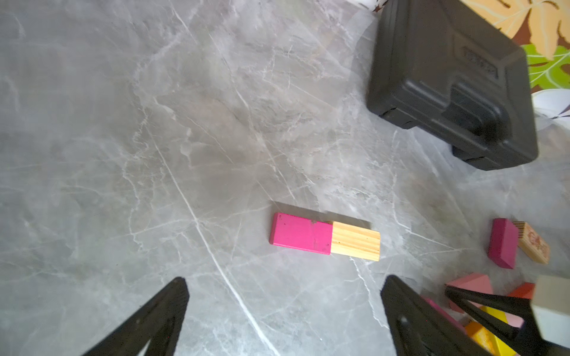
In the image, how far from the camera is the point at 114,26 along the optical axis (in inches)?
7.60

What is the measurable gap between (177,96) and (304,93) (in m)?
0.14

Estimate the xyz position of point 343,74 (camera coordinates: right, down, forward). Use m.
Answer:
(0.082, -0.129, 0.271)

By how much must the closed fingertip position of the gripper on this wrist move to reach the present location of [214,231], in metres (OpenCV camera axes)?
(-0.064, -0.003, 0.088)

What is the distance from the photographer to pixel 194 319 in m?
0.17

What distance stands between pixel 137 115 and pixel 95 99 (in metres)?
0.03

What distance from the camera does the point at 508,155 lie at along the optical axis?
26.2 cm

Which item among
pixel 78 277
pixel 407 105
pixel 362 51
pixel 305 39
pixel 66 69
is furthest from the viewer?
pixel 362 51

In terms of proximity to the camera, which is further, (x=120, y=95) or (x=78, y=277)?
(x=120, y=95)

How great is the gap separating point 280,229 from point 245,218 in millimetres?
36

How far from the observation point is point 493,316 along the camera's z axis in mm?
212

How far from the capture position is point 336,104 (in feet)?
0.84

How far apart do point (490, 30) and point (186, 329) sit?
503mm

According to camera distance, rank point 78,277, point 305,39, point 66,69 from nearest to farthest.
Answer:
point 78,277 → point 66,69 → point 305,39

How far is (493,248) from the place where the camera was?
28.5 cm

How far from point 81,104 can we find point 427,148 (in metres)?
0.40

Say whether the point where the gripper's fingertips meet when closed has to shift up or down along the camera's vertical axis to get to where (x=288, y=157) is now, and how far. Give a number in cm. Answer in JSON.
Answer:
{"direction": "up", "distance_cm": 6.9}

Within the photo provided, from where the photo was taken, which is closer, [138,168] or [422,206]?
[138,168]

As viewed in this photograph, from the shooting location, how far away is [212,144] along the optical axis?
19.9cm

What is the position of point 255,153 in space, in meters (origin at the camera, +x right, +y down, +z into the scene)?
(-0.030, -0.022, 0.210)

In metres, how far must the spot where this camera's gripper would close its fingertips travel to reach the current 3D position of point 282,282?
0.11

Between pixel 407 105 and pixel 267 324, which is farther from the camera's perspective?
pixel 407 105

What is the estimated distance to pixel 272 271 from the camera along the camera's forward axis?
19.2cm

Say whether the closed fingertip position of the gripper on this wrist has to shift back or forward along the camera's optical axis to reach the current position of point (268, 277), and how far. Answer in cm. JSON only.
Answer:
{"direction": "forward", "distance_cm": 9.4}

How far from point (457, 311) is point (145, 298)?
34.1 cm

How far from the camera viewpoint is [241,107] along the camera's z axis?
8.50 inches

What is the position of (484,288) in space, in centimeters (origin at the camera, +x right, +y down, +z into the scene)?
(25.2, 13.2, 25.0)
